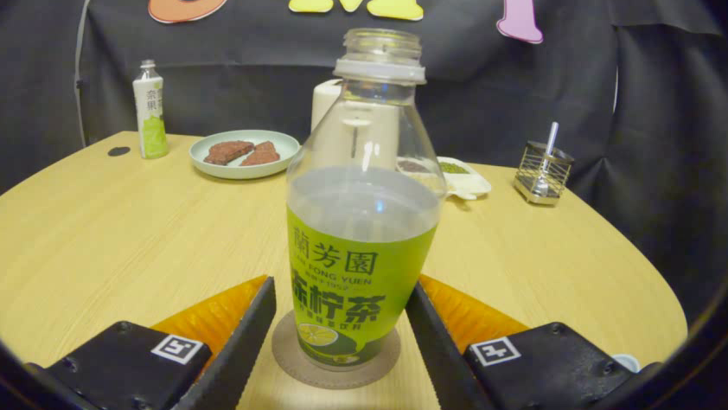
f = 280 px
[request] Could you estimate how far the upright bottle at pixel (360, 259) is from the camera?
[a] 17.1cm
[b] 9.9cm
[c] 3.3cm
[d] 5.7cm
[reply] [b] 9.9cm
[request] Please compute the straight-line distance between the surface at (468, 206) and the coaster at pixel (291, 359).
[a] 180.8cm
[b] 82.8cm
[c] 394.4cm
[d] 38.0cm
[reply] [d] 38.0cm
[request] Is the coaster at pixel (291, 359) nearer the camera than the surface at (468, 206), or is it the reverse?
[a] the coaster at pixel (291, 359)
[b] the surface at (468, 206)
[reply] [a] the coaster at pixel (291, 359)
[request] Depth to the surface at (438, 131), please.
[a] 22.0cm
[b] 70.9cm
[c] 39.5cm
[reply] [b] 70.9cm
